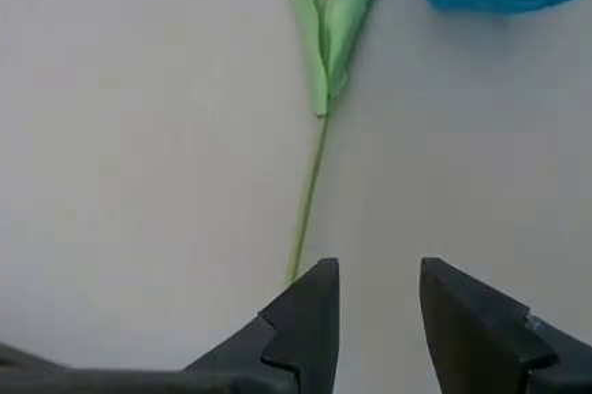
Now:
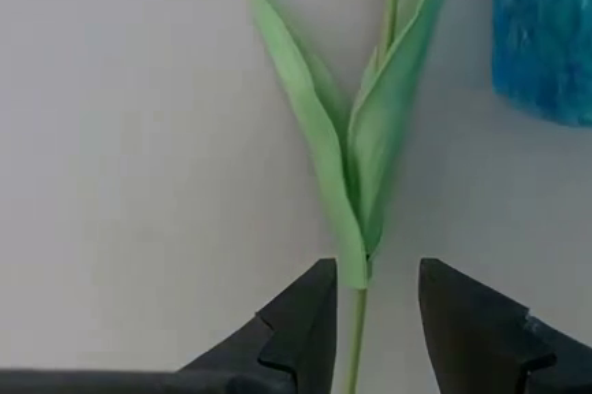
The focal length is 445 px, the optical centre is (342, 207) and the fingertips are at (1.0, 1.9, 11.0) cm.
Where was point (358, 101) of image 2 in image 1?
out of view
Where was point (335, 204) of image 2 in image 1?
[310, 55]
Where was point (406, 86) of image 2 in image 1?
out of view
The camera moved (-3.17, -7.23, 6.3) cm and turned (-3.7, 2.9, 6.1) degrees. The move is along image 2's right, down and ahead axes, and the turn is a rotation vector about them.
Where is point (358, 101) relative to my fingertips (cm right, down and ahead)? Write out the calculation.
In image 1: out of view, so can't triangulate
Estimated depth ≈ 12.9 cm
Right of the camera = (x - centre x) × depth / focal length = (358 - 342) × 12.9 / 445 = 0.5 cm
Down from the camera = (y - centre y) × depth / focal length = (101 - 207) × 12.9 / 445 = -3.1 cm
Offset = (right, down, depth) - fingertips = (0.5, -3.1, 12.9) - (1.0, 1.9, 11.0) = (-0.5, -5.0, 1.9) cm
If I closed now, would that point be between the fingertips? no
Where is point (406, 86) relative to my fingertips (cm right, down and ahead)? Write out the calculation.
In image 1: out of view, so can't triangulate
Estimated depth ≈ 13.0 cm
Right of the camera = (x - centre x) × depth / focal length = (406 - 342) × 13.0 / 445 = 1.9 cm
Down from the camera = (y - centre y) × depth / focal length = (86 - 207) × 13.0 / 445 = -3.5 cm
Offset = (right, down, depth) - fingertips = (1.9, -3.5, 13.0) - (1.0, 1.9, 11.0) = (0.9, -5.4, 2.0) cm
If I closed now, would that point be between the fingertips? no
